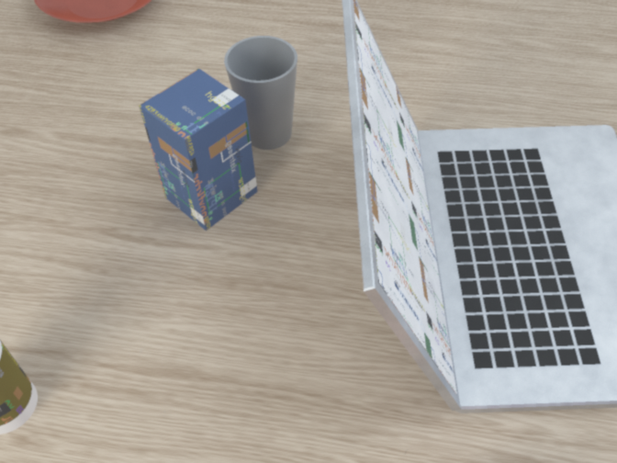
Operator: In terms of distance from the camera, does the laptop at (513, 258) exceed the spot at pixel (375, 211)?
[A] Yes
[B] No
Robot: A
Operator: In terms of distance from the camera, does the cup at (265, 95) exceed the spot at pixel (523, 49)?
[A] No
[B] Yes
Robot: A
Operator: In terms of distance from the camera, does the spot at pixel (499, 153) exceed the box at (201, 147)?
[A] Yes
[B] No
Robot: A
Operator: In terms of distance from the camera, does the spot at pixel (248, 378) exceed the spot at pixel (248, 64)?
[A] No
[B] Yes
Robot: A
